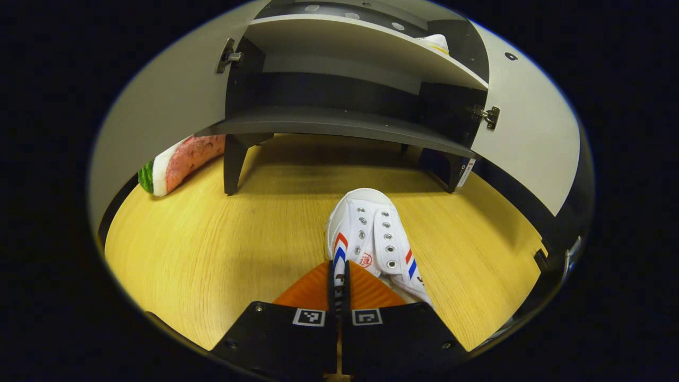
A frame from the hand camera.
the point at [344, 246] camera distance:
0.15 m
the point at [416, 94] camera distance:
0.42 m
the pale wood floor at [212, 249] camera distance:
0.14 m
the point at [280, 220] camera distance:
0.21 m
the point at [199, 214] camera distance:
0.18 m
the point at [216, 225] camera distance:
0.18 m
